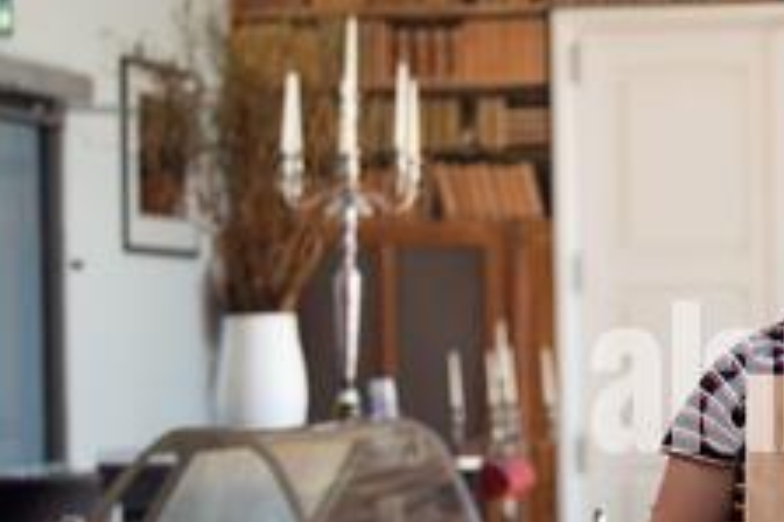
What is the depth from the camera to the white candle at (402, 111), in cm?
675.8
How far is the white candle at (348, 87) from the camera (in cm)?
660.5
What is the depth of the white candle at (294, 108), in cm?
671.5
